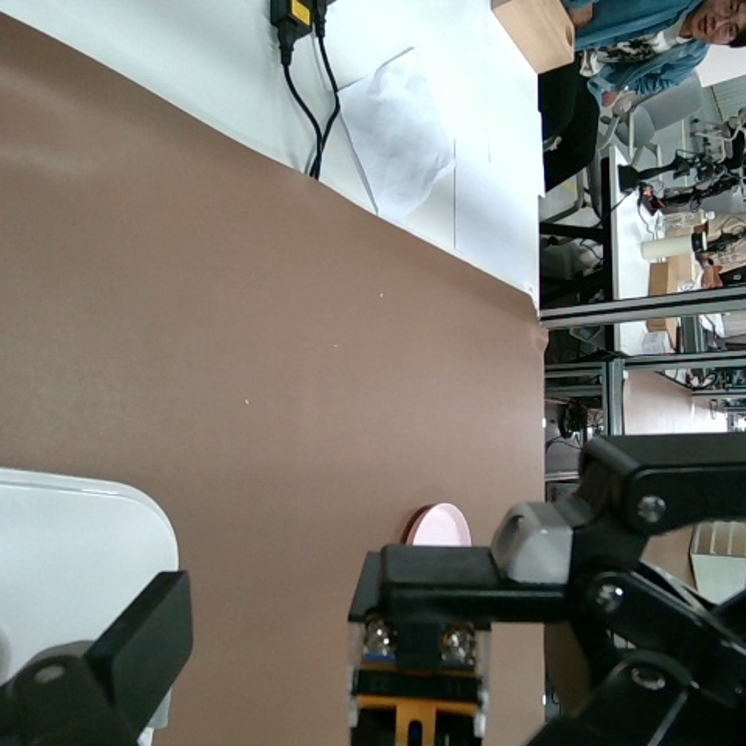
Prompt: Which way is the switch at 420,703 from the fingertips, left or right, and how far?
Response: 1.4 centimetres right, approximately.

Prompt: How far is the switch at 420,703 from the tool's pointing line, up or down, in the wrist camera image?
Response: Go 0.7 centimetres down.

